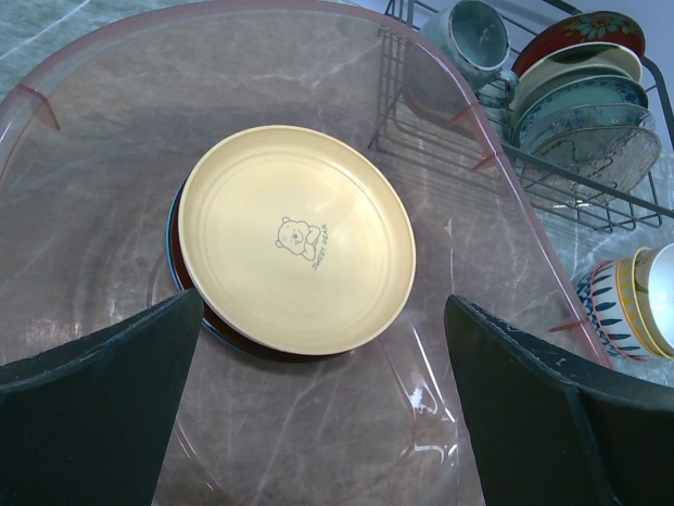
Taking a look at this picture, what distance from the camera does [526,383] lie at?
0.08 metres

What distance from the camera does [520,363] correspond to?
3.43 inches

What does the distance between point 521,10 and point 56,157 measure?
0.56 m

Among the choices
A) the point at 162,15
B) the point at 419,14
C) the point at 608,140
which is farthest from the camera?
the point at 419,14

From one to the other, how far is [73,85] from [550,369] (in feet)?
0.84

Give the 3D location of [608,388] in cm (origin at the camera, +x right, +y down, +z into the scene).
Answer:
(4.6, 2.3, 7.1)

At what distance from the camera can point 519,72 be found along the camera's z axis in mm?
531

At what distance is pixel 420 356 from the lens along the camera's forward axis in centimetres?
41.6

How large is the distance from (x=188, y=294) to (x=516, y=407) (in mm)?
105

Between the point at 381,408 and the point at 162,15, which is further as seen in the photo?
the point at 381,408

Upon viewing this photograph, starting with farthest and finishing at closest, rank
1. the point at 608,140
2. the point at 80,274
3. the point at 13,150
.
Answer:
the point at 608,140 → the point at 80,274 → the point at 13,150

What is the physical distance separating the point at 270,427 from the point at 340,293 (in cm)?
12.1

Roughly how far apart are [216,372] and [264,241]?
0.11 m

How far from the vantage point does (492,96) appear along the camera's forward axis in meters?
0.51

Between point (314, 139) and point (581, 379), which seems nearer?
point (581, 379)

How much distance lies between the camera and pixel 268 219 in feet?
1.17

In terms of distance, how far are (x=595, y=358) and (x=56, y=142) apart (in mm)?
443

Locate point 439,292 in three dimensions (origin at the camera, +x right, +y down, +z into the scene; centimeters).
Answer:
(10.8, 4.2, 45.1)

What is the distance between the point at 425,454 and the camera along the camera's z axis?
0.39 meters

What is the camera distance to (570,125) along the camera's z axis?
19.24 inches

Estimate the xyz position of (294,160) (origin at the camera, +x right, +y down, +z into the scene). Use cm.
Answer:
(-3.8, -8.3, 38.1)

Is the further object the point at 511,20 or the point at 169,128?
the point at 511,20

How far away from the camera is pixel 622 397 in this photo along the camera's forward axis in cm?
6.2
